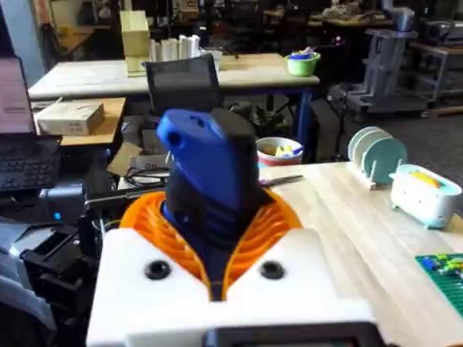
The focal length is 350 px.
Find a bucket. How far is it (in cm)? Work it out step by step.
Pixel: (301, 66)
Endpoints: (287, 66), (315, 64)
Size in the image = √((315 − 287)² + (66 − 64)²) = 28 px
True size ≈ 16.1 cm
Depth = focal length × true size ÷ size in the image = 350 × 16.1 ÷ 28 = 201.3 cm
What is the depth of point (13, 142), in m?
1.054
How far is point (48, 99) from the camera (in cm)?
163.7
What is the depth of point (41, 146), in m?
1.019
